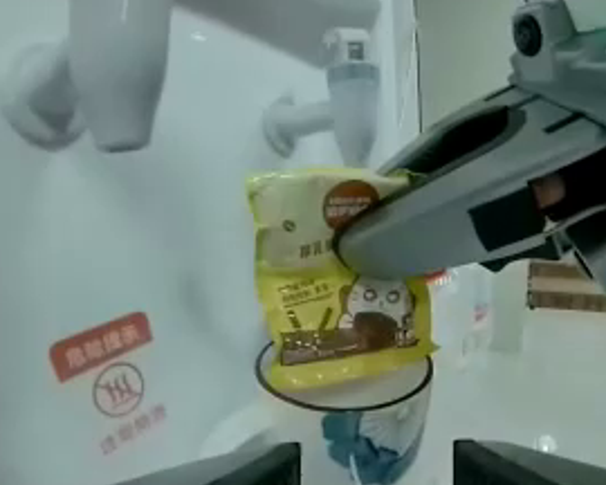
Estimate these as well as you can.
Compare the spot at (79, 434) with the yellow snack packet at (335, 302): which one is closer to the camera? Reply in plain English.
Going with the spot at (79, 434).
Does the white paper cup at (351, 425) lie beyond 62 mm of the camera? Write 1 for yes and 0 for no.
1
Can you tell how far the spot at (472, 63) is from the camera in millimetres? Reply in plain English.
1182 mm.
